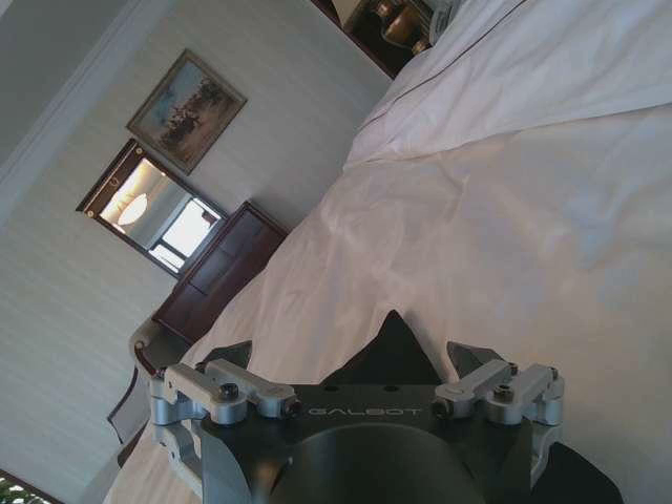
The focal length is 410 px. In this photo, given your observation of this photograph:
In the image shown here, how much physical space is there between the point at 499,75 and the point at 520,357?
1.135 feet

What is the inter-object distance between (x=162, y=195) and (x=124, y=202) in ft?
0.983

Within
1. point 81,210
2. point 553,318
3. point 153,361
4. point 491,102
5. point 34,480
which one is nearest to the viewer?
point 553,318

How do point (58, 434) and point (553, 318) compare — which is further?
point (58, 434)

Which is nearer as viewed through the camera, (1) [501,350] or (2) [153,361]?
(1) [501,350]

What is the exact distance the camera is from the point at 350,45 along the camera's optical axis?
3349mm

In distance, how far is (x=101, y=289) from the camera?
3394mm

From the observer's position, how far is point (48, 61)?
2.731 meters

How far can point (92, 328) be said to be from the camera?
3436 mm

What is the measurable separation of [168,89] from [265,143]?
846 millimetres

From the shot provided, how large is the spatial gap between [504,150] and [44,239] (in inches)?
147.20

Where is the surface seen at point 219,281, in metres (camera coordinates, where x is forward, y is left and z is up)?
(3.079, 0.826, -0.195)

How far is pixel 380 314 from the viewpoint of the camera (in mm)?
469

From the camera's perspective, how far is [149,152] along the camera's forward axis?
10.746 ft

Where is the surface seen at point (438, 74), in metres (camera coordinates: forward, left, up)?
(0.679, -0.179, 0.302)

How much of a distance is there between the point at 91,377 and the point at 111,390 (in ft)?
0.646

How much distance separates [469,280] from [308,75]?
3364 millimetres

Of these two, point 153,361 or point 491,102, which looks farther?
point 153,361

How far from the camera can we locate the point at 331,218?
1015 mm

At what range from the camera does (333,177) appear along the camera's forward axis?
11.506 ft

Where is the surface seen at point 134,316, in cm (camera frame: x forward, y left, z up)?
(346.9, 165.4, -51.4)

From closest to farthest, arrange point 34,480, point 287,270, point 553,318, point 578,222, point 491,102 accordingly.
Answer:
point 553,318 < point 578,222 < point 491,102 < point 287,270 < point 34,480

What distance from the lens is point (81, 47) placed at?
2.917m
